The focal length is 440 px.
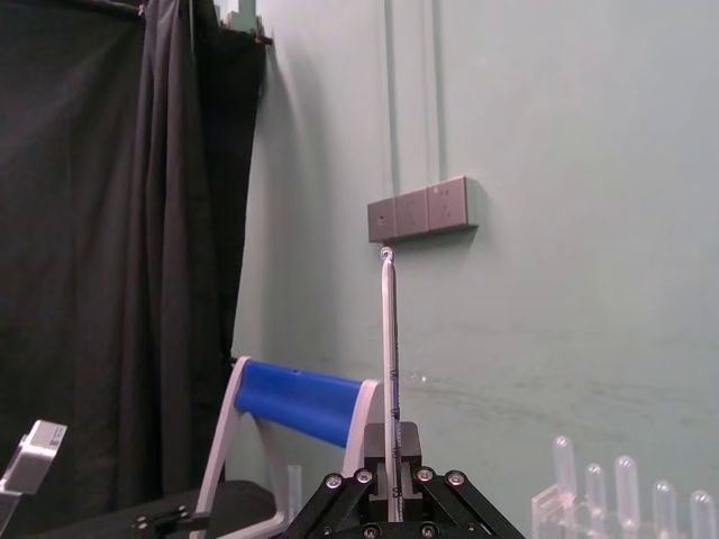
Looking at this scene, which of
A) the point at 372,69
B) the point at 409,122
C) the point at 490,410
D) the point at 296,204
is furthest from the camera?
the point at 296,204

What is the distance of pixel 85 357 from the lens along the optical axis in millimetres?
1123

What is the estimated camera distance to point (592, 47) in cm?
65.5

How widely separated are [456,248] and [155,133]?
0.773m

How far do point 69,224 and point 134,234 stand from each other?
0.646ft

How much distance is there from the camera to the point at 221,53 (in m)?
1.314

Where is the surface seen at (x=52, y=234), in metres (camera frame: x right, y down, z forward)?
(-0.788, -0.108, 1.108)

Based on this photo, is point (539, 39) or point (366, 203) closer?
point (539, 39)

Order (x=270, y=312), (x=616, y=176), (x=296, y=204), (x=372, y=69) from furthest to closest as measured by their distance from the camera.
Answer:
(x=270, y=312), (x=296, y=204), (x=372, y=69), (x=616, y=176)

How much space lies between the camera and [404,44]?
3.126 feet

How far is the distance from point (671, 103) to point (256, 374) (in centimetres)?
66.6

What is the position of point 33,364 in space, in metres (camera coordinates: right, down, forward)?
(-0.811, 0.215, 1.074)

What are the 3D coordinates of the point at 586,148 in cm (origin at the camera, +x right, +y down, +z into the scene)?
(33.5, -19.2, 65.9)

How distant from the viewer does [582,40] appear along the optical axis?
0.666m

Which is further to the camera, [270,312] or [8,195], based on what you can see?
[270,312]

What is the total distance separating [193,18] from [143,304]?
79.4cm

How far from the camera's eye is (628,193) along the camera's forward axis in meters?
0.614

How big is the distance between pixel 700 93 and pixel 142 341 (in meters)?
1.152

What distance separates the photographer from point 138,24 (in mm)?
1245

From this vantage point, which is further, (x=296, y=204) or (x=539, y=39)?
(x=296, y=204)

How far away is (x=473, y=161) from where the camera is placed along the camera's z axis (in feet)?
2.676

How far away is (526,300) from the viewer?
28.68 inches

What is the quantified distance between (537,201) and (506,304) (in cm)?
18.0
